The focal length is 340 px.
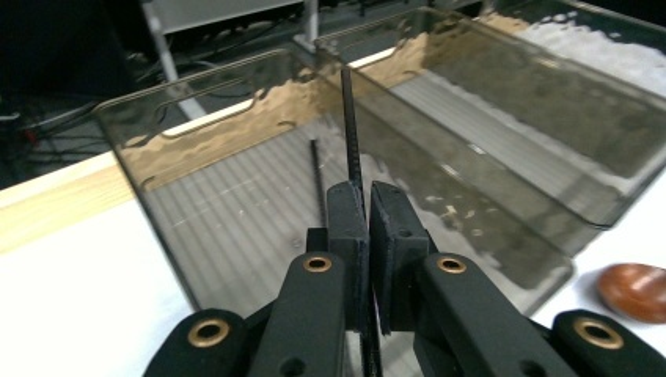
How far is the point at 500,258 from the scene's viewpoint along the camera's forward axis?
0.656ft

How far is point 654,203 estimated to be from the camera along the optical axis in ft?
0.96

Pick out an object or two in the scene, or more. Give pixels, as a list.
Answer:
- black chopstick (351, 134)

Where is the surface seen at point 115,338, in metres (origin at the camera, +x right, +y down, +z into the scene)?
(-0.133, 0.092, 0.207)

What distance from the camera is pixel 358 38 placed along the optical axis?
13.31 inches

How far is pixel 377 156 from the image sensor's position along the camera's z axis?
0.25m

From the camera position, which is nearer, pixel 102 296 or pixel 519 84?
pixel 102 296

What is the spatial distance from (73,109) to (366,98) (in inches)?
59.99

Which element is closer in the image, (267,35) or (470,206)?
(470,206)

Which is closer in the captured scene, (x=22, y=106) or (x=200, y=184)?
(x=200, y=184)

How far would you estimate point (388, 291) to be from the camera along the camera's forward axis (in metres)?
0.08

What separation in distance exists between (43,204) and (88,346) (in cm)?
14.0

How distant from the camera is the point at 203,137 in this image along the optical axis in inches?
11.47

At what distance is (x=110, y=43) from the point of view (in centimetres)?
115.0

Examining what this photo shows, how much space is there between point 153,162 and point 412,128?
209 millimetres

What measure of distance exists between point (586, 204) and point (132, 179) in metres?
0.34

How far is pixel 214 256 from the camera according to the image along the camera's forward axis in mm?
241

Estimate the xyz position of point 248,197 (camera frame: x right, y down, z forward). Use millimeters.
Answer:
(-69, 7, 278)
